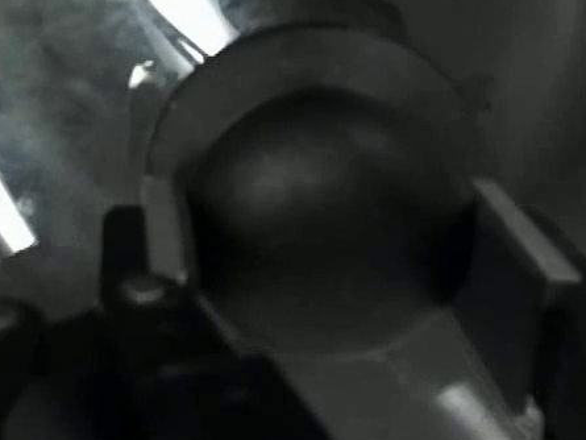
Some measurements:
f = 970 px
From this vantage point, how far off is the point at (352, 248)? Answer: 6.2 inches
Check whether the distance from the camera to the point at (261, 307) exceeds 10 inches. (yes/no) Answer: No
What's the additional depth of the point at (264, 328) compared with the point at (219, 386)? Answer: 2.4 inches
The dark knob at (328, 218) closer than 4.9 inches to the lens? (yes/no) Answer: No
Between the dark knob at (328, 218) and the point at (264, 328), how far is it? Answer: 0.8 inches
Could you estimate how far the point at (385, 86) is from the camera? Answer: 6.6 inches
